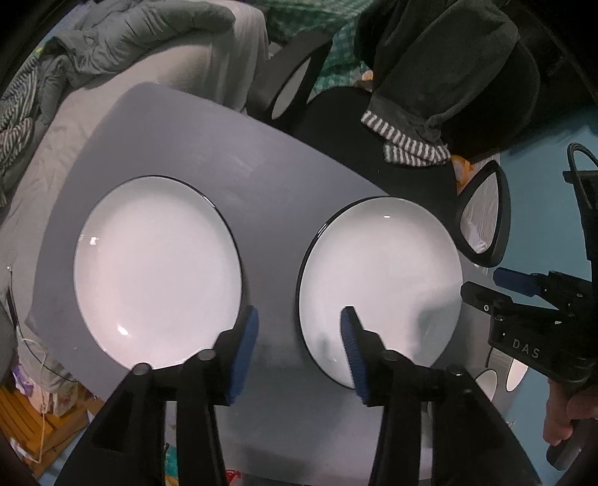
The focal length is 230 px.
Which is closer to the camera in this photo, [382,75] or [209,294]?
[209,294]

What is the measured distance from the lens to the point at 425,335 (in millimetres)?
207

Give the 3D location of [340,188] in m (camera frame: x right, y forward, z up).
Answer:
(0.043, 0.223, 0.065)

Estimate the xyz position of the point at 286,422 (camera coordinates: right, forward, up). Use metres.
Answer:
(-0.012, 0.200, -0.185)

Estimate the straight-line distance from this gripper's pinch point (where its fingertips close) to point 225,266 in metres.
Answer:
0.08

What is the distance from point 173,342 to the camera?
0.17m

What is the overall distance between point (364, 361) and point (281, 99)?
1.800ft

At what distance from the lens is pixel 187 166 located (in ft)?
0.65

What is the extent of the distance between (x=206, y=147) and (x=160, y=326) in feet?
0.59

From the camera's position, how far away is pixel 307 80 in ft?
1.42

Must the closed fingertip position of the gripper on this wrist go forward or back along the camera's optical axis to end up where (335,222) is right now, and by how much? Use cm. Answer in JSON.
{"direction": "forward", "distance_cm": 4.8}

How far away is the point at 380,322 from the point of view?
0.21m

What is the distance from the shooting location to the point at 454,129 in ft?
1.49

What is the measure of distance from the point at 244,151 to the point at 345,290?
0.17 m

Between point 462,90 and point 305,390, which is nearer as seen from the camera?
point 305,390

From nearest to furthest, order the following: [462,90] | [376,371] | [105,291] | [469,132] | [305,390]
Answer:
[376,371] → [105,291] → [305,390] → [462,90] → [469,132]

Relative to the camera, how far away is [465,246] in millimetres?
442

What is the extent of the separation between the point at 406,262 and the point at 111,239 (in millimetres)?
296

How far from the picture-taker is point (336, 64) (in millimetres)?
931

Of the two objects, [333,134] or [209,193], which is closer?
[209,193]

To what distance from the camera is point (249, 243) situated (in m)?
0.20

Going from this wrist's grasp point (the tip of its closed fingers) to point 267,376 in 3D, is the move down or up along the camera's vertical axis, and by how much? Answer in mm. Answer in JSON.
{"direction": "down", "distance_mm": 87}

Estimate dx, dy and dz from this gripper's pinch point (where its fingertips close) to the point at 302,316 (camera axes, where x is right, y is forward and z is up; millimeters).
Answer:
(4, 43, -14)

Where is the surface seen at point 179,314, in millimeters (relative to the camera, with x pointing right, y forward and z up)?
(-107, 182, -55)

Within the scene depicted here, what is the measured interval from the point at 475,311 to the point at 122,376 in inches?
18.08

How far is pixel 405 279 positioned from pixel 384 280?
0.03 metres

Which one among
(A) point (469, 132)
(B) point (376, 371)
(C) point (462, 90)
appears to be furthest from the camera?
(A) point (469, 132)
